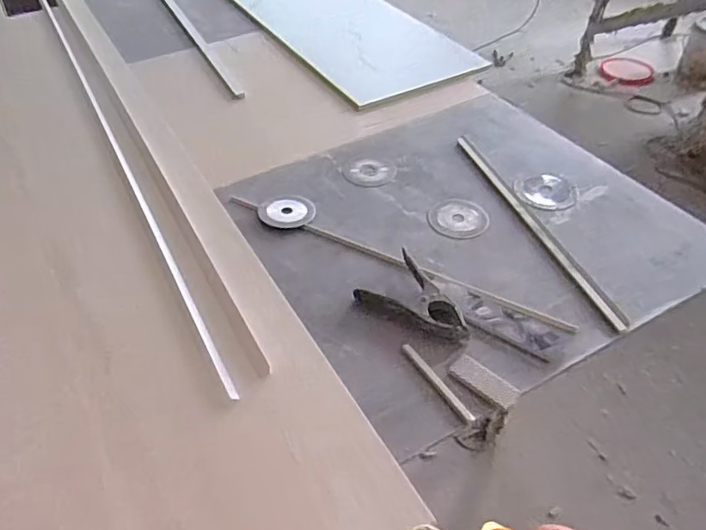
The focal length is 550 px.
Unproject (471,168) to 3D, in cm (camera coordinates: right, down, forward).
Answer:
(21.2, -17.4, 101.0)

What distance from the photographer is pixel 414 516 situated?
0.378 meters

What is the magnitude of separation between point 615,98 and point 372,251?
77.13 inches

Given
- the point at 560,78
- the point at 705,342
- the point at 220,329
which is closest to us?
the point at 220,329

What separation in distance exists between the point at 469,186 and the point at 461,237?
125 mm

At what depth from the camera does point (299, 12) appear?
1.452 meters

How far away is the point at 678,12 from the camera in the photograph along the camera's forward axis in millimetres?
2346

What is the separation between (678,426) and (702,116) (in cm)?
118.1

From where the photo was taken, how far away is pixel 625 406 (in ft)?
4.999

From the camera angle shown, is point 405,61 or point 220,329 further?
point 405,61

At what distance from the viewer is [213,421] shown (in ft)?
1.386

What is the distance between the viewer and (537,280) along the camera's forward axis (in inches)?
32.50

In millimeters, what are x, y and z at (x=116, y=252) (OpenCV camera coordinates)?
(-243, -13, 552)

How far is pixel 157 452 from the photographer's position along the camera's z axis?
40.4cm

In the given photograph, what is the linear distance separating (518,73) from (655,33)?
1.964 ft

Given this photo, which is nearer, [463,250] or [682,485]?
[463,250]

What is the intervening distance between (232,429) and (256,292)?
0.453ft

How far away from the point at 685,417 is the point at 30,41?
5.628 ft

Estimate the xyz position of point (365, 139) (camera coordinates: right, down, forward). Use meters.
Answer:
(0.022, -0.241, 1.071)

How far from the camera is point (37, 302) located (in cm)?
50.0

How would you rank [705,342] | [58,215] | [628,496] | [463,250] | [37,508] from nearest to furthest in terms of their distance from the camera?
[37,508] < [58,215] < [463,250] < [628,496] < [705,342]

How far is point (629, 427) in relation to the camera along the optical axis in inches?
57.86

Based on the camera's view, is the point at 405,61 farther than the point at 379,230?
Yes
